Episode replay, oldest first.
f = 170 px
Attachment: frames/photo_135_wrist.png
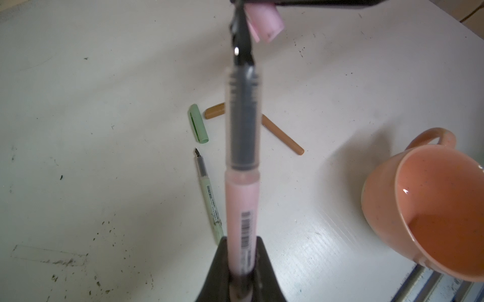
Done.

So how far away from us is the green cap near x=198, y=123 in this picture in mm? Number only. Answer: 248
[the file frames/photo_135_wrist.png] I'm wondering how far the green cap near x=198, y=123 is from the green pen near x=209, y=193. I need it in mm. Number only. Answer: 96
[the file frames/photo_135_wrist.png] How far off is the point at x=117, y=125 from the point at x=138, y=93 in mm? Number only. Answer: 56
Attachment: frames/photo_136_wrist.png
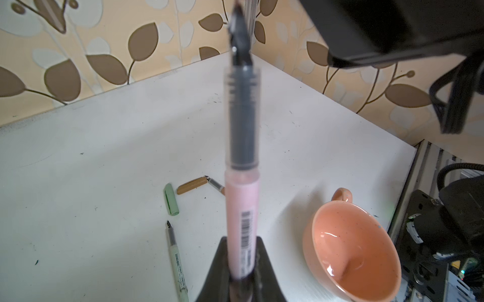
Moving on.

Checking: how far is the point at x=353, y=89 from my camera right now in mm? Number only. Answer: 573
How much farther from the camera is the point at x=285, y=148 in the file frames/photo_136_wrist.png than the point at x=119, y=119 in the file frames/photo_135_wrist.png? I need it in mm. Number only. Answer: 166
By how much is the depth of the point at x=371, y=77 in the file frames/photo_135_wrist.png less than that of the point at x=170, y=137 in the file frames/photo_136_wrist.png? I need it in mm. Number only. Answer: 105
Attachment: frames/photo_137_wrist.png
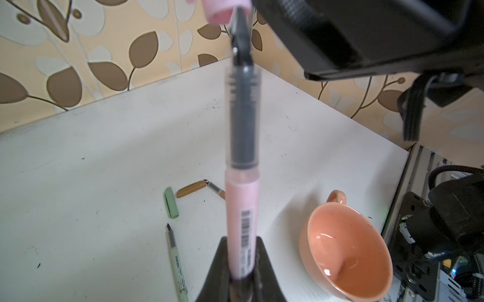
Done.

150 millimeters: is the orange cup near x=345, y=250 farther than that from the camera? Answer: Yes.
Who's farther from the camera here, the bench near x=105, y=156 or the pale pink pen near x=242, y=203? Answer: bench
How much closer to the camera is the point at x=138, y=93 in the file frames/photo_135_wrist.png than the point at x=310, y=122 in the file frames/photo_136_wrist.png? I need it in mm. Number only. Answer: 220
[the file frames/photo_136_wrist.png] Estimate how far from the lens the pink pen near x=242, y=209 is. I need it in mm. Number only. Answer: 56
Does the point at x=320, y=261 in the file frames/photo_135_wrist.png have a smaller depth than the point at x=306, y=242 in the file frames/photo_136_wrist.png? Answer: Yes.
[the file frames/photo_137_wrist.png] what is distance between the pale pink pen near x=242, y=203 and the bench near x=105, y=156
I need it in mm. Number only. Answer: 433
